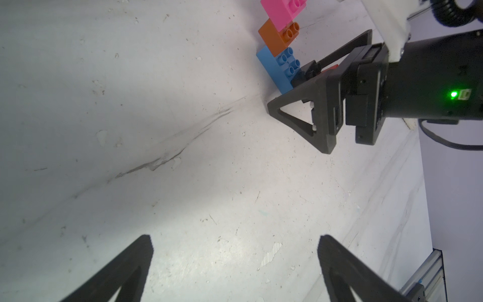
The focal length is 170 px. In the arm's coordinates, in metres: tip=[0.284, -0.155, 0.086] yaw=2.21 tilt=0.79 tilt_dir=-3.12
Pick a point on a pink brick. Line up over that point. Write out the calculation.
Pink brick: pixel (282, 10)
Where the gripper would land: (199, 218)
Gap right in the image ≈ 0.051 m
Gap up in the image ≈ 0.174 m
Image right, in the arm's axes = (cos(yaw), sin(yaw)) = (cos(2.21), sin(2.21)) = (-0.597, 0.803)
Image up, in the arm's axes = (-sin(yaw), cos(yaw)) = (-0.803, -0.597)
Move = gap right * image right + gap up * image up = 0.051 * (-0.597, 0.803) + 0.174 * (-0.803, -0.597) = (-0.170, -0.063) m
Target = tip + move = (0.284, -0.155) + (-0.170, -0.063) = (0.114, -0.218) m
Distance to move = sqrt((-0.170)^2 + (-0.063)^2) = 0.181 m
Lined up already (within 0.02 m)? 0.181 >= 0.02, so no
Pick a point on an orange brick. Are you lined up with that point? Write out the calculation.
Orange brick: pixel (277, 40)
Where the gripper would land: (199, 218)
Gap right in the image ≈ 0.068 m
Gap up in the image ≈ 0.170 m
Image right, in the arm's axes = (cos(yaw), sin(yaw)) = (cos(2.21), sin(2.21)) = (-0.597, 0.803)
Image up, in the arm's axes = (-sin(yaw), cos(yaw)) = (-0.803, -0.597)
Move = gap right * image right + gap up * image up = 0.068 * (-0.597, 0.803) + 0.170 * (-0.803, -0.597) = (-0.177, -0.047) m
Target = tip + move = (0.284, -0.155) + (-0.177, -0.047) = (0.107, -0.202) m
Distance to move = sqrt((-0.177)^2 + (-0.047)^2) = 0.183 m
Lined up (within 0.02 m)? 0.183 >= 0.02, so no
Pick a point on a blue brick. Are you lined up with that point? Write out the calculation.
Blue brick: pixel (282, 66)
Where the gripper would land: (199, 218)
Gap right in the image ≈ 0.085 m
Gap up in the image ≈ 0.154 m
Image right, in the arm's axes = (cos(yaw), sin(yaw)) = (cos(2.21), sin(2.21)) = (-0.597, 0.803)
Image up, in the arm's axes = (-sin(yaw), cos(yaw)) = (-0.803, -0.597)
Move = gap right * image right + gap up * image up = 0.085 * (-0.597, 0.803) + 0.154 * (-0.803, -0.597) = (-0.174, -0.024) m
Target = tip + move = (0.284, -0.155) + (-0.174, -0.024) = (0.110, -0.179) m
Distance to move = sqrt((-0.174)^2 + (-0.024)^2) = 0.176 m
Lined up (within 0.02 m)? 0.176 >= 0.02, so no
